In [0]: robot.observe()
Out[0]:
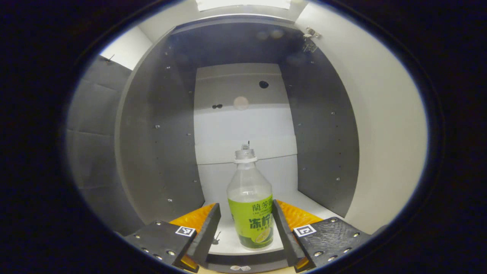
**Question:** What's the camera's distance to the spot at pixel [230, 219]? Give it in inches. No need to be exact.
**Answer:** 10 inches.

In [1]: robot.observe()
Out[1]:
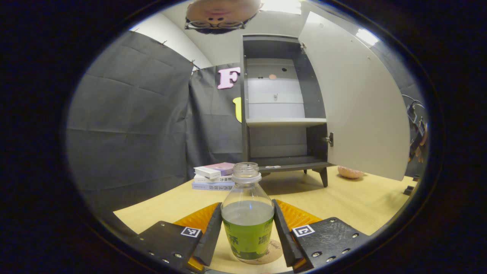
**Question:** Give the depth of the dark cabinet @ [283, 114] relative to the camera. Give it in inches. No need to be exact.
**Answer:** 28 inches.

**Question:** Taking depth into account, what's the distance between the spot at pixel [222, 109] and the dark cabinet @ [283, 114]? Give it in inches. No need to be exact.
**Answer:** 24 inches.

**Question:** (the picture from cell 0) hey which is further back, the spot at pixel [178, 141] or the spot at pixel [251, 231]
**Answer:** The spot at pixel [178, 141].

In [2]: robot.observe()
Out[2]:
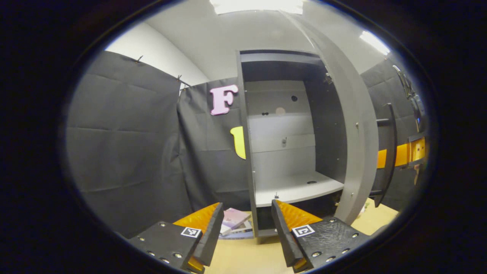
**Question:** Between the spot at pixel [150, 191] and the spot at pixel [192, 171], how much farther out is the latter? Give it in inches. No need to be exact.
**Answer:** 13 inches.

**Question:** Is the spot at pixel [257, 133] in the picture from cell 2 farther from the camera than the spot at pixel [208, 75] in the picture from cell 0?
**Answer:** Yes.

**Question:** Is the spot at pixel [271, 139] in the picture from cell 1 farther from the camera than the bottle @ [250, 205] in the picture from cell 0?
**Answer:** Yes.

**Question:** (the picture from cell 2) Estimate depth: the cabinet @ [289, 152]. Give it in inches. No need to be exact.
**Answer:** 24 inches.

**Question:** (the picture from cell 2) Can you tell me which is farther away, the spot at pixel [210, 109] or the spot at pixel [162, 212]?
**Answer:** The spot at pixel [210, 109].

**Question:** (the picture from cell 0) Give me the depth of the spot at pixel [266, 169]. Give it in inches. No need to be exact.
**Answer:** 15 inches.

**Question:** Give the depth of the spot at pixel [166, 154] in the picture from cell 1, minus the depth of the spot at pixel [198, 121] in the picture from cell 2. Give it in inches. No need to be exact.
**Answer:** -7 inches.

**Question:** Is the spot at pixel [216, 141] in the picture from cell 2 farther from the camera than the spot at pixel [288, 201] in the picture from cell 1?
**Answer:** Yes.

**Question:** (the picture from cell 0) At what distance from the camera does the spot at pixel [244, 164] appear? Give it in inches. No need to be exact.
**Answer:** 6 inches.

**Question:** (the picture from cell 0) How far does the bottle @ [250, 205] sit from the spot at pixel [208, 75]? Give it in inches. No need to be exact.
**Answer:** 20 inches.

